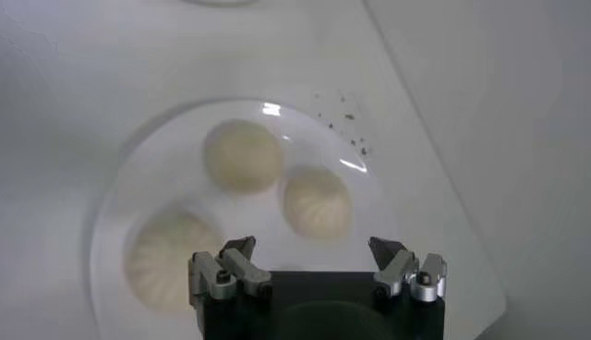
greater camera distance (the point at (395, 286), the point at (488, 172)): point at (488, 172)
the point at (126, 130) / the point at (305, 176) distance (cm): 20.3
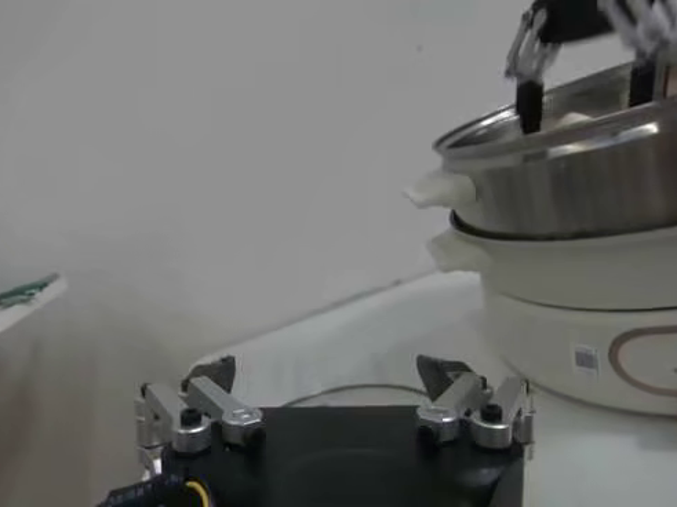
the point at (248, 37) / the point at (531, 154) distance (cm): 47.3
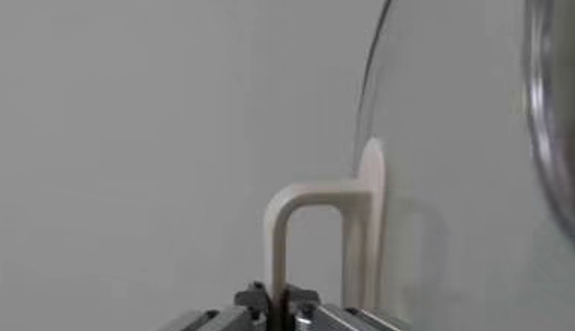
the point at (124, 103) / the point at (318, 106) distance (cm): 22.7
